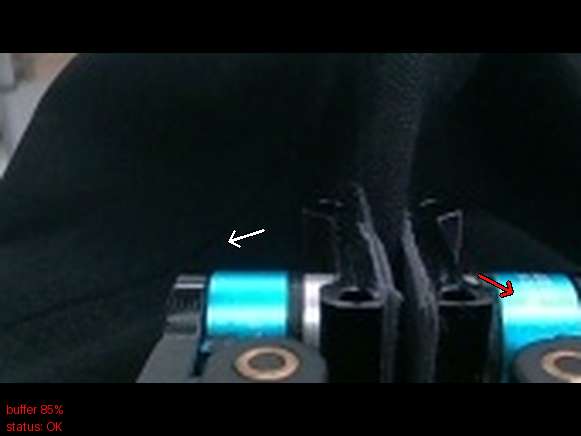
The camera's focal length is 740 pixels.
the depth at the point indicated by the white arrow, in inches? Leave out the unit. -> 6.4
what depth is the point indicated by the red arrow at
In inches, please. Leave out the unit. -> 3.4
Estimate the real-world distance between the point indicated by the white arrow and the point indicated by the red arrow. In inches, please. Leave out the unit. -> 3.4
